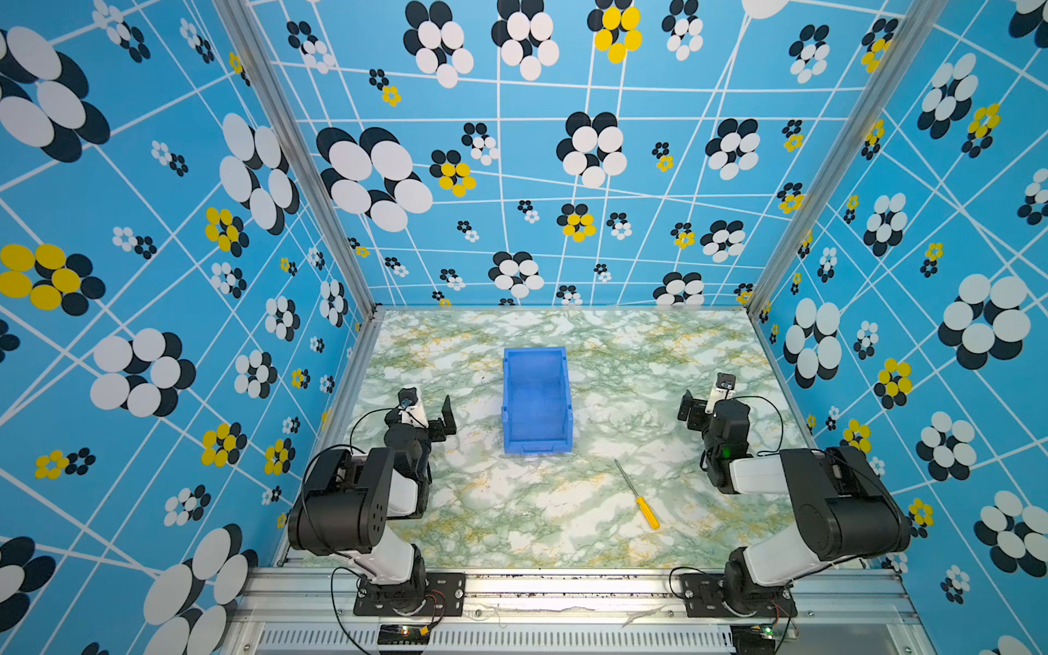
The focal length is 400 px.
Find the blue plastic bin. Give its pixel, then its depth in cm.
(536, 397), 102.7 cm
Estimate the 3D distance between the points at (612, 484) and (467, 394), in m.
0.419
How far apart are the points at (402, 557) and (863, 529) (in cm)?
61.8
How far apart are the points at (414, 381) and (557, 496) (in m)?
0.474
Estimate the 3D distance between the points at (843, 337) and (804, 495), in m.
0.598
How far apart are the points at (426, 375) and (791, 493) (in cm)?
84.7
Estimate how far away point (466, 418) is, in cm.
99.6
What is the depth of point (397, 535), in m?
0.823
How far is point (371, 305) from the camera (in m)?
1.248
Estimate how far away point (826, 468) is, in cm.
52.7
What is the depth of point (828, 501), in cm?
47.2
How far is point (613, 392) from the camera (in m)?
1.040
